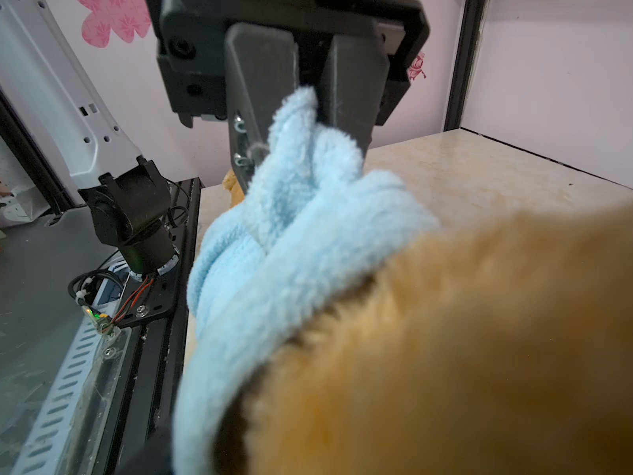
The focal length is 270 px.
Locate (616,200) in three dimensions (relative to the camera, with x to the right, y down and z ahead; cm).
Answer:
(46.8, -5.6, 43.6)

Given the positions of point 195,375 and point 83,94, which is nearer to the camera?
point 195,375

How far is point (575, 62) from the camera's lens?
1.670ft

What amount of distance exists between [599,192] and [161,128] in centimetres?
83.4

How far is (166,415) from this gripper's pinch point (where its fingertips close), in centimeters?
22.7

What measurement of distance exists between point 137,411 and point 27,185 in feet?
1.897

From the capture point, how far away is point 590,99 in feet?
1.648

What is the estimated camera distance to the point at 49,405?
0.255 metres

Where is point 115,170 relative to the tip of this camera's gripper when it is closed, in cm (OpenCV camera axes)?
(-22.0, -11.7, 18.9)

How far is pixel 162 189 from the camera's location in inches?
13.03

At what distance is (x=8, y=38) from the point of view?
0.214 m

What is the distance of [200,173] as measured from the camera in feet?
2.141

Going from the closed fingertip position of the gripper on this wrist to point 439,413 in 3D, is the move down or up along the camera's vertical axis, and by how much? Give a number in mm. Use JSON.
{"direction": "up", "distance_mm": 20}

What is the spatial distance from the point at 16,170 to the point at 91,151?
444 mm

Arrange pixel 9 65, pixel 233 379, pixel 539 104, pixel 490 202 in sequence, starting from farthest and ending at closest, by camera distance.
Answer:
pixel 539 104 → pixel 490 202 → pixel 9 65 → pixel 233 379

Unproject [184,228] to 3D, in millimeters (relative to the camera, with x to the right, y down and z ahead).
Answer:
(-236, -17, 463)

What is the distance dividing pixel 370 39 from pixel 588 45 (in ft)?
2.201

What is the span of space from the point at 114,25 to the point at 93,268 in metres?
0.419

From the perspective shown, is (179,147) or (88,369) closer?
(88,369)

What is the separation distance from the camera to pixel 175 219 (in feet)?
1.611

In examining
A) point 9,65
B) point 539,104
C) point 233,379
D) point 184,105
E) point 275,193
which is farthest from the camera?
point 539,104

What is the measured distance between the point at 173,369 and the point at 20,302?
288mm

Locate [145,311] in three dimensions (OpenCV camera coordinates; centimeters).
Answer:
(-21.1, 8.4, 32.3)

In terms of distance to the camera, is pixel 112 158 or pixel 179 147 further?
pixel 179 147

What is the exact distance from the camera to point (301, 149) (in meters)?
0.070

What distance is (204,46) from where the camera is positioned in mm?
81

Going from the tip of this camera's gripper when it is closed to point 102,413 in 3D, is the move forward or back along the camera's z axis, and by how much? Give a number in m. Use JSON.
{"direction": "forward", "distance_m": 0.151}
